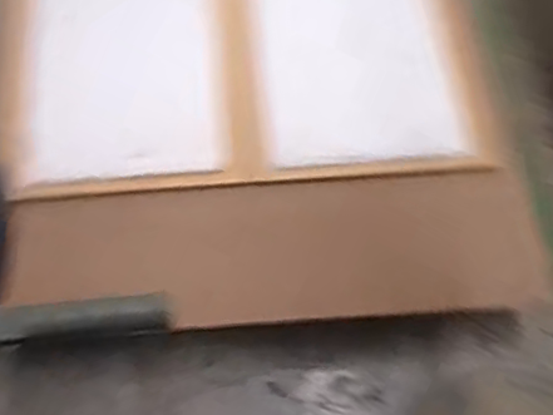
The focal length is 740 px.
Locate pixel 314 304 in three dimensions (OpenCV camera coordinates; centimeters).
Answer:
(8.1, 21.3, 161.4)

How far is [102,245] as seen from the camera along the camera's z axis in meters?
1.56

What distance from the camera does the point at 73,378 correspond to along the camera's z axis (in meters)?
1.53

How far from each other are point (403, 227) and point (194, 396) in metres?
0.58

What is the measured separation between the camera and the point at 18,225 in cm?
148.7

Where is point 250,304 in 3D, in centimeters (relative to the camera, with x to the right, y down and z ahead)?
(-5.9, 21.3, 161.3)

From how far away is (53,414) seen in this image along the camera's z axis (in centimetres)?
149.3

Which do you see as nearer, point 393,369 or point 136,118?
point 393,369

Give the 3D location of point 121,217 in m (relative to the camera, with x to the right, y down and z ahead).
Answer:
(-0.336, 0.022, 1.578)

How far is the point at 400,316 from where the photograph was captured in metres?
1.60

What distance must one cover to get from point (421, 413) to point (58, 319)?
126.7 cm

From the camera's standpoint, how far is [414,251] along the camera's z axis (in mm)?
1608

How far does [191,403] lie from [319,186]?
1.793 ft

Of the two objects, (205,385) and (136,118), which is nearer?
(205,385)

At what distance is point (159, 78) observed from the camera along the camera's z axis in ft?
9.44

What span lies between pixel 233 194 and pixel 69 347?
19.10 inches

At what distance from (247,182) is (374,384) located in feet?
1.69

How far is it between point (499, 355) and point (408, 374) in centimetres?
19.2

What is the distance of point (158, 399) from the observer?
1.54 metres

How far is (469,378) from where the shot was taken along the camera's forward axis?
60.81 inches

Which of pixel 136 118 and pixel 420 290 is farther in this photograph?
pixel 136 118
